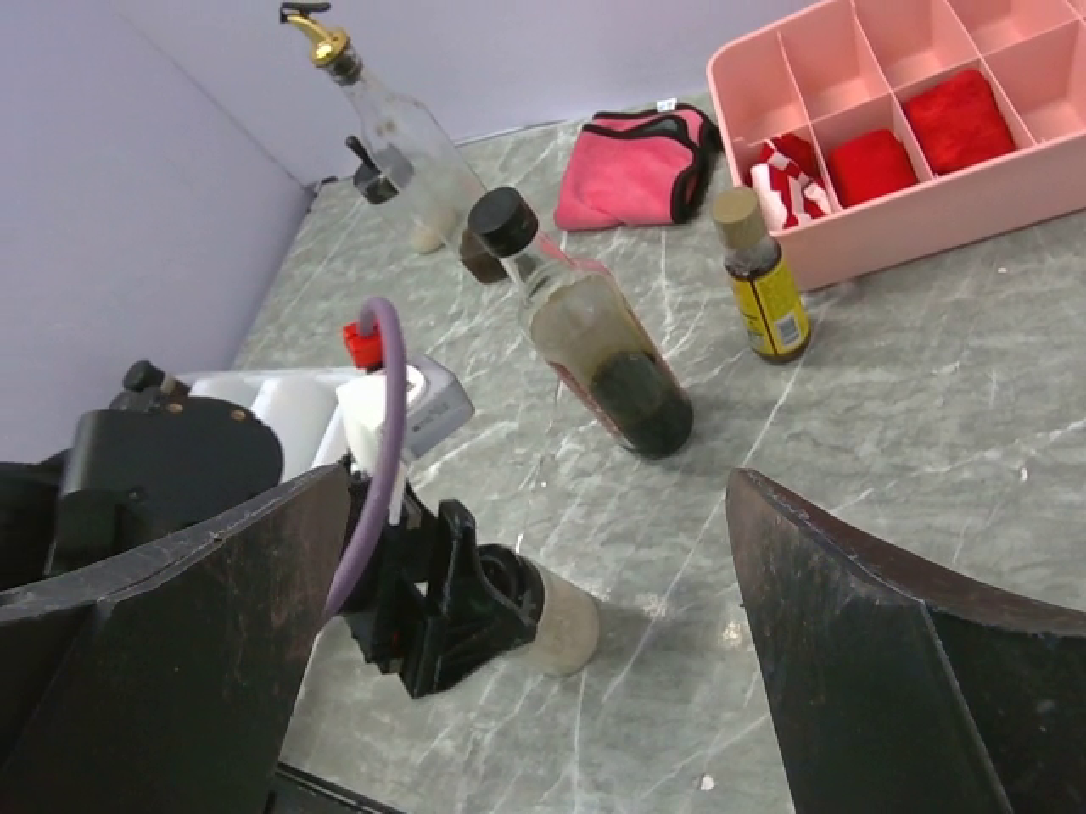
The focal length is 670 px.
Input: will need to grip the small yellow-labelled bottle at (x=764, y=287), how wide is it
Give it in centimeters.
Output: 3.6 centimetres
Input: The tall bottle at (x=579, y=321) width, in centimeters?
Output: 6.0 centimetres
